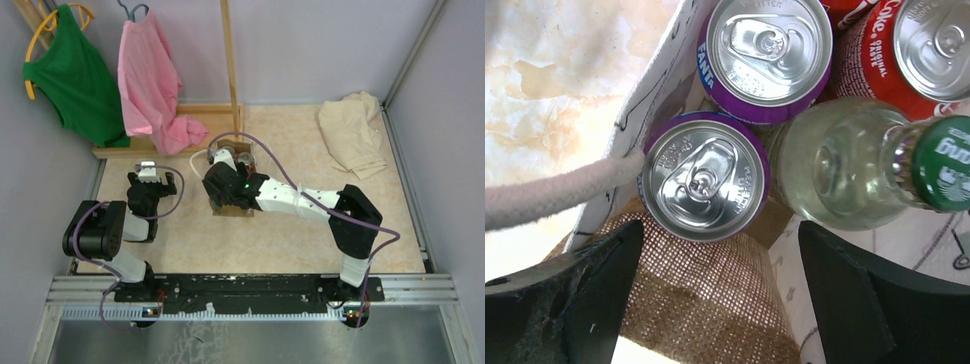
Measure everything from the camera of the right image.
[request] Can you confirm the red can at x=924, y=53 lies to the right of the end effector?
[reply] Yes.
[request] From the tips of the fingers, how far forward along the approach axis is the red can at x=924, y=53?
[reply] 4.1 cm.
